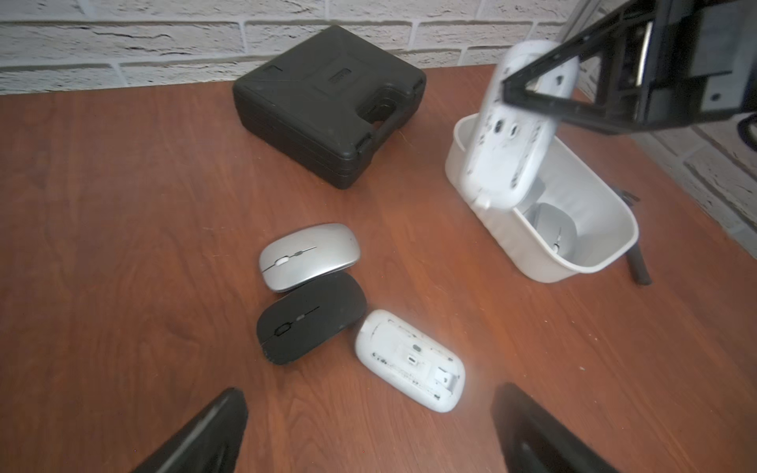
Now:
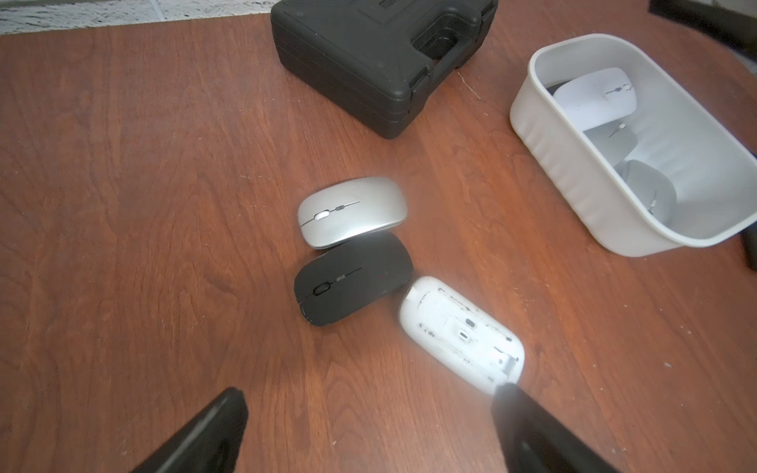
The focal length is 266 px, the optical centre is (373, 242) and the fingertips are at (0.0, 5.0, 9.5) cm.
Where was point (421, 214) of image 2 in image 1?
[372, 254]
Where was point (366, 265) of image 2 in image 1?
[324, 303]
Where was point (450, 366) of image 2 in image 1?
[402, 389]
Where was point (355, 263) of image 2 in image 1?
[313, 303]
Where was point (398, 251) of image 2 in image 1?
[352, 288]
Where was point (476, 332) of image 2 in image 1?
[422, 355]
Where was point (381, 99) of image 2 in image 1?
[332, 158]
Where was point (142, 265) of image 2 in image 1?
[99, 320]
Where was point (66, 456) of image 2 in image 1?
out of view
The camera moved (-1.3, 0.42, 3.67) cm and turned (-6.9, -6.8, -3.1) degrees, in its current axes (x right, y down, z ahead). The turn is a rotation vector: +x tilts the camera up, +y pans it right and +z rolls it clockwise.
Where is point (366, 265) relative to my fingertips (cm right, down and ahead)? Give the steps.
Match in image 1: (324, 303)
Lens distortion: small
With the camera's turn undone = (324, 303) rotated by (6.9, 6.8, 3.1) degrees = (354, 268)
Shift in x = 354 - 366 = -12 px
Pixels from centre = 354 - 373 = -19 px
Depth = (focal length × move right - pixels from centre × move ahead) / shift = (266 × (-1.3) - (-19) × 3.67) / (-12) = (-345.8 - (-69.73)) / (-12) = -276.07 / (-12) = 23.0 cm
Right of the camera ≈ -0.5 cm
Down from the camera ≈ 1.8 cm
Offset = (right, down, depth) - fingertips = (-0.5, 1.8, 23.0) - (0.0, 5.0, 9.5) = (-0.5, -3.2, 13.5) cm
If I closed now, would that point be between the fingertips? no
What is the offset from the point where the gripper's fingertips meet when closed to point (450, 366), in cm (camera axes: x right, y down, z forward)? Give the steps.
Match in image 1: (402, 389)
Lens distortion: small
With the camera's turn undone = (402, 389) rotated by (6.9, 6.8, 3.1) degrees = (425, 354)
Shift in x = 425 - 450 = -25 px
Pixels from centre = 425 - 373 = 52 px
Depth = (focal length × move right - pixels from centre × move ahead) / shift = (266 × (-1.3) - 52 × 3.67) / (-25) = (-345.8 - 190.84) / (-25) = -536.64 / (-25) = 21.5 cm
Right of the camera ≈ 6.3 cm
Down from the camera ≈ 9.4 cm
Offset = (right, down, depth) - fingertips = (6.3, 9.4, 21.5) - (0.0, 5.0, 9.5) = (6.3, 4.4, 12.0) cm
If I closed now, would that point be between the fingertips? no
